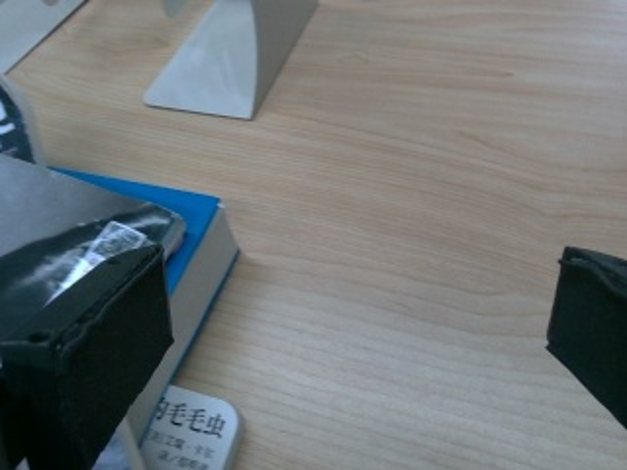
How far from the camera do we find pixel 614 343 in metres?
0.071

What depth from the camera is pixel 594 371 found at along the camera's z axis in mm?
76

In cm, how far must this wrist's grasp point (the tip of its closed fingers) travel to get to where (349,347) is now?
8.3

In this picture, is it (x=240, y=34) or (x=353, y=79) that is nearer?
(x=353, y=79)

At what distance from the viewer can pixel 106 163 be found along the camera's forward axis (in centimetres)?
26.1

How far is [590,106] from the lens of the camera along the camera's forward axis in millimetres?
239

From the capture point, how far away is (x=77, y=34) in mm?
346

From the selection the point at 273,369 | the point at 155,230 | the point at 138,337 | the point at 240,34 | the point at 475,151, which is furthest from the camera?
the point at 240,34

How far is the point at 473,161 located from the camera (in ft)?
0.749

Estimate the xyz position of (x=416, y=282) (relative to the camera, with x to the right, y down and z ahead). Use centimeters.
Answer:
(4.7, 2.2, 19.5)

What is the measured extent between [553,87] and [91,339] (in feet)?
0.911

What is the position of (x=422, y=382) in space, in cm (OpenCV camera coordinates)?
(4.4, 6.0, 17.2)

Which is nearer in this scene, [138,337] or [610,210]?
[138,337]

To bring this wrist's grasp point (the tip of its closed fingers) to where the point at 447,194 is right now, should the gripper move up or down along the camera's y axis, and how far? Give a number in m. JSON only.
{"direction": "up", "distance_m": 0.027}

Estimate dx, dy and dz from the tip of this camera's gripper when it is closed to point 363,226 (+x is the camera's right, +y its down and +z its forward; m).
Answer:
(0.015, -0.011, 0.103)

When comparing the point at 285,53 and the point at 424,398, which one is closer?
the point at 424,398

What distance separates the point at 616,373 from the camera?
0.071m

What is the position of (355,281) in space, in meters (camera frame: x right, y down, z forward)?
(0.020, 0.022, 0.199)

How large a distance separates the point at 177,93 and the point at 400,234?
0.182 metres

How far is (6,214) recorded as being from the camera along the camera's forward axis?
0.540ft

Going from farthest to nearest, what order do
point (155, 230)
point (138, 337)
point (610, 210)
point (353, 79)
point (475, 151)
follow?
1. point (353, 79)
2. point (475, 151)
3. point (610, 210)
4. point (155, 230)
5. point (138, 337)

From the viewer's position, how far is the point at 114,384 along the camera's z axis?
70 millimetres

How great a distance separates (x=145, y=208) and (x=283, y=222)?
0.077 meters

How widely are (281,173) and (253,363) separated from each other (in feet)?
0.347

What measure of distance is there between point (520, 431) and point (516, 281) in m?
0.063

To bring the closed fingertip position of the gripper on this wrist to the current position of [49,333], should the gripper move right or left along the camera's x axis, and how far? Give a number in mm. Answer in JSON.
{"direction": "left", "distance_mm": 47}

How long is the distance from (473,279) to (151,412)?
5.76 inches
